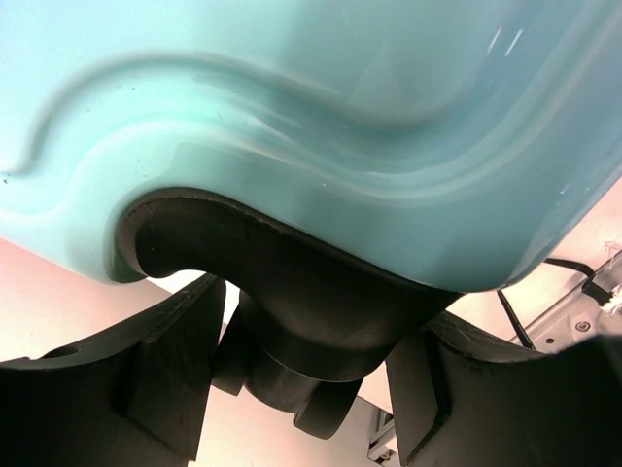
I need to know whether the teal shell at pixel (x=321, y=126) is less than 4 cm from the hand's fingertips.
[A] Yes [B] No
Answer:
B
